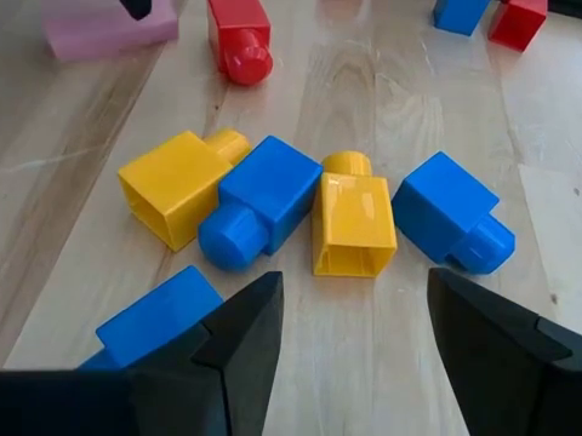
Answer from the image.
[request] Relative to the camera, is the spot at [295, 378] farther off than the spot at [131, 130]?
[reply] No.
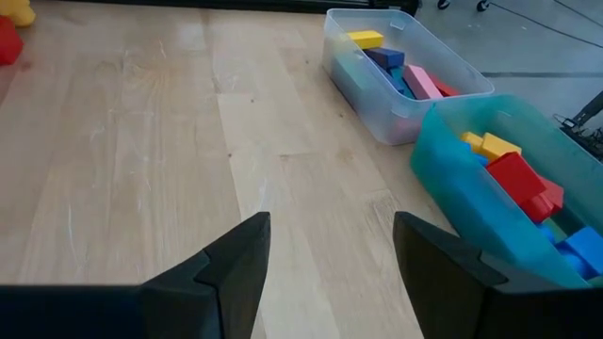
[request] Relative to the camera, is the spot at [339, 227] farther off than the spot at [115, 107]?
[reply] No.
